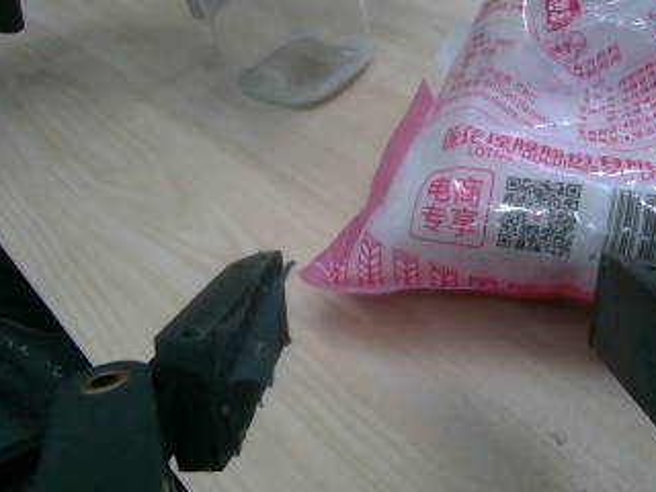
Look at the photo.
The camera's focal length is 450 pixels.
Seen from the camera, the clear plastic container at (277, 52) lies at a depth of 26.2 cm.
